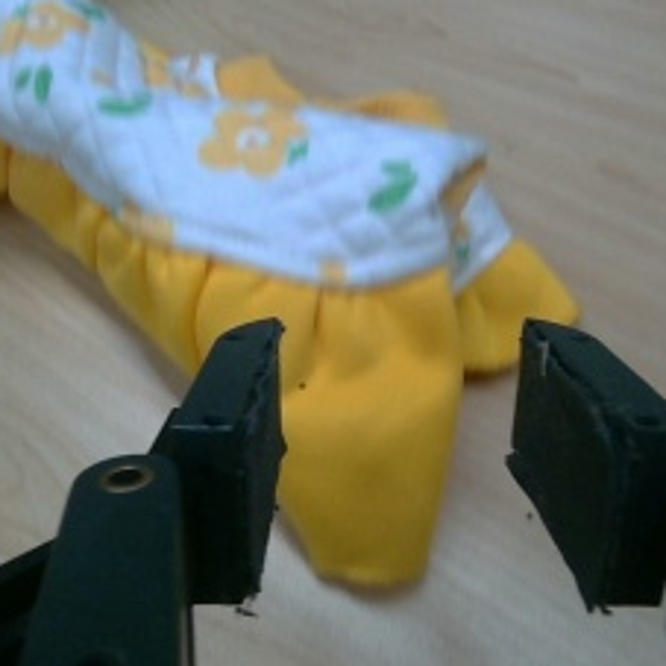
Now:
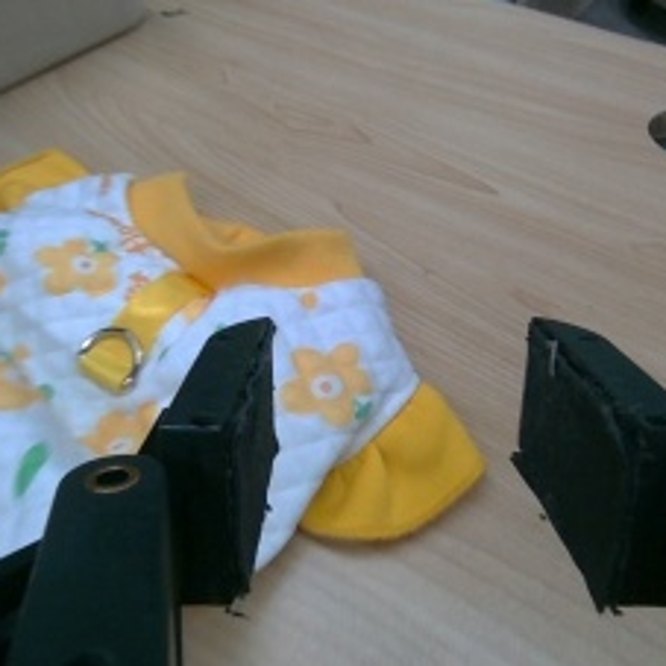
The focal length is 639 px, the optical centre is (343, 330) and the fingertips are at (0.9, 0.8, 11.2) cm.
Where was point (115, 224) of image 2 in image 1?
[207, 96]
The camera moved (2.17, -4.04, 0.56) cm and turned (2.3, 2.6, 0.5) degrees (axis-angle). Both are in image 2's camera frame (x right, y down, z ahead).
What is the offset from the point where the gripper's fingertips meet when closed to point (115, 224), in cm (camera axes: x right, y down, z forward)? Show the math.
In image 1: (207, 96)
Lens distortion: small
Without the rotation = (207, 96) rotated by (-2.3, -2.6, -0.5) degrees = (177, 124)
Shift in y = 124 - 224 = -100 px
Pixels from centre = 124 - 330 = -206 px
Depth = (focal length × move down - pixels from centre × move ahead) / shift = (639 × (-4.04) - (-206) × 0.56) / (-100) = (-2581.56 - (-115.36)) / (-100) = -2466.2 / (-100) = 24.7 cm
Right of the camera = (x - centre x) × depth / focal length = (115 - 343) × 24.7 / 639 = -8.8 cm
Down from the camera = (y - centre y) × depth / focal length = (224 - 330) × 24.7 / 639 = -4.1 cm
From the fingertips = (right, down, depth) - fingertips = (-8.8, -4.1, 24.7) - (0.9, 0.8, 11.2) = (-9.7, -4.9, 13.5) cm
Between the fingers? no
